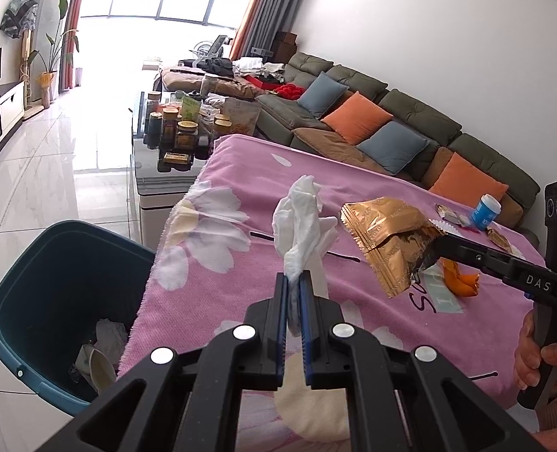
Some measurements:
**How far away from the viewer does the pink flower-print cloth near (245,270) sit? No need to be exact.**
23 cm, roughly.

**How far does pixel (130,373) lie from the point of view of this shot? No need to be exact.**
The depth is 6 cm.

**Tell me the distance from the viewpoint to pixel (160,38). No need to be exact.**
The depth is 328 cm.

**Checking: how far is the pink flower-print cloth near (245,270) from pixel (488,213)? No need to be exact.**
56 cm or so.

